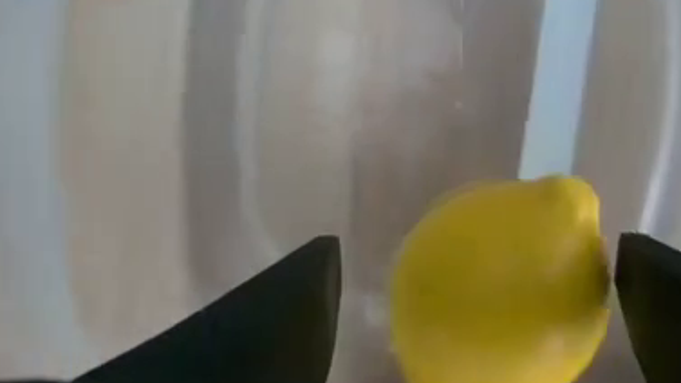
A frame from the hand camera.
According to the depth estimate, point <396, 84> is 147 mm from the camera.
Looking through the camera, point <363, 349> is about 157 mm away.
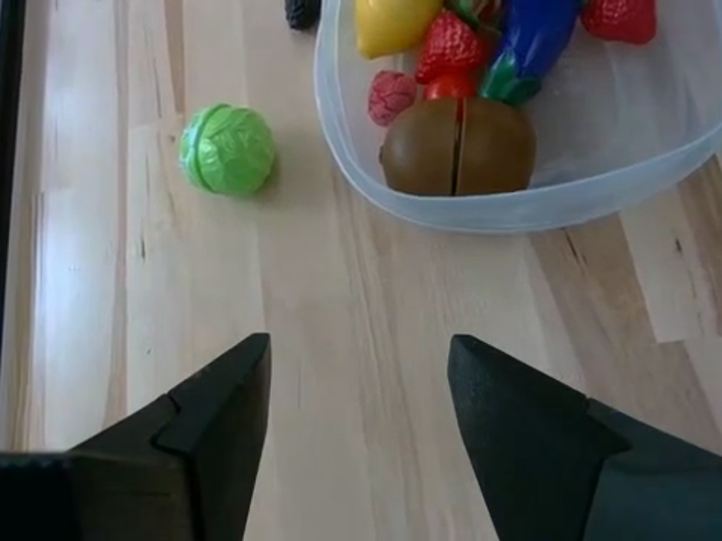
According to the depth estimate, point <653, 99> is 240 mm from the camera.
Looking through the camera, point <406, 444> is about 226 mm away.
